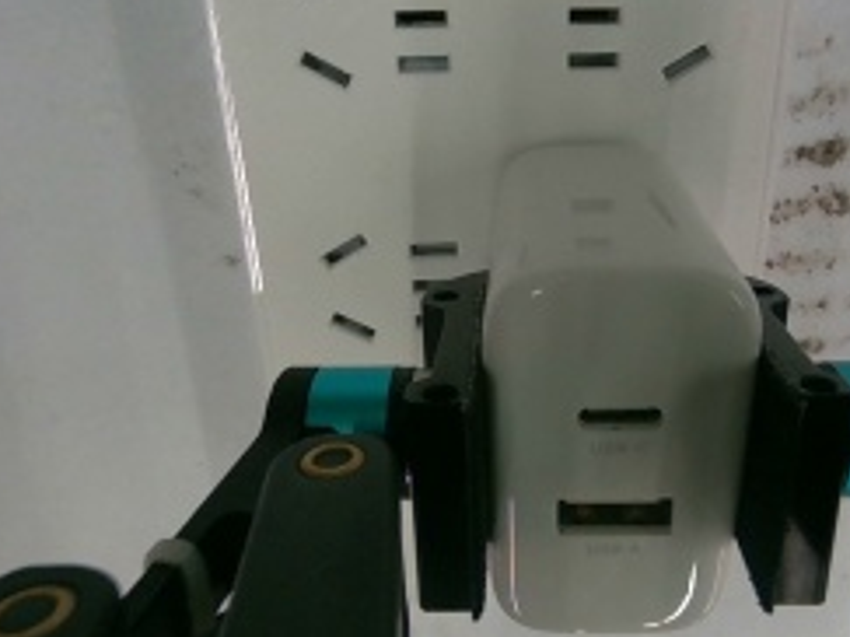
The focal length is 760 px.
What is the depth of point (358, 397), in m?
0.09
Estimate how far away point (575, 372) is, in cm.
7.9
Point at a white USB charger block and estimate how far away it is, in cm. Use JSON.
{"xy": [620, 397], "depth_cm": 8.0}
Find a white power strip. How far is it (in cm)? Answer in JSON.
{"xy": [512, 82], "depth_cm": 11.3}
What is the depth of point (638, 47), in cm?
11.3
